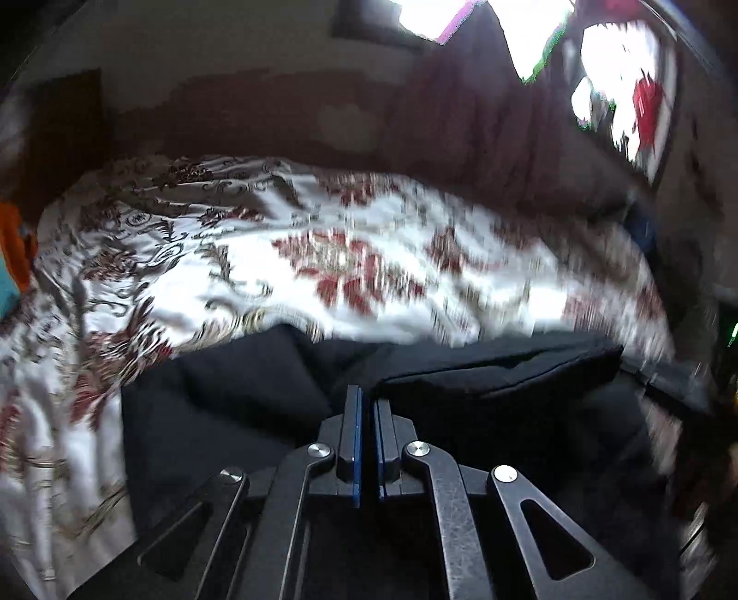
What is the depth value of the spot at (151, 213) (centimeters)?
around 44.5 cm
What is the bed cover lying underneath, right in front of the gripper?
The bed cover is under a piece of dark cloth.
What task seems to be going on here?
Handling or folding clothing
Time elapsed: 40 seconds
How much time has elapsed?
40 seconds
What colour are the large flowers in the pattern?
Dark red
